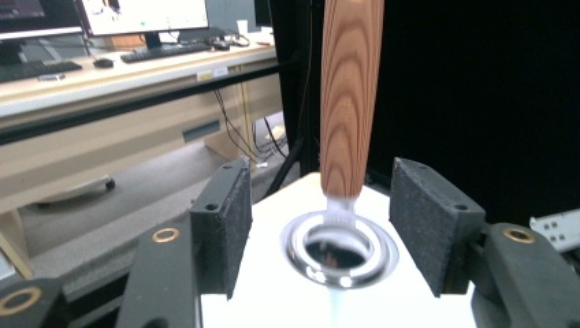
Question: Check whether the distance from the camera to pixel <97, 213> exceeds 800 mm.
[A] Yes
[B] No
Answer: A

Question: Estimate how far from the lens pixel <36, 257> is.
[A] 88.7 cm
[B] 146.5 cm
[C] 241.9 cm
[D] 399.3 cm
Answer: B

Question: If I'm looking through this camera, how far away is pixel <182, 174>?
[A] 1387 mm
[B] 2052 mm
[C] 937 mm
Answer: B

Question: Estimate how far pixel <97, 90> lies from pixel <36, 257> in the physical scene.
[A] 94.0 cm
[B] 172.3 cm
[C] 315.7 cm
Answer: A

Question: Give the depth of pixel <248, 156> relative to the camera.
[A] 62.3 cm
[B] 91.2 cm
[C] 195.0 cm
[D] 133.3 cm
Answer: C

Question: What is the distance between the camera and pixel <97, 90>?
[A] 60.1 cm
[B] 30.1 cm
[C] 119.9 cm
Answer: C

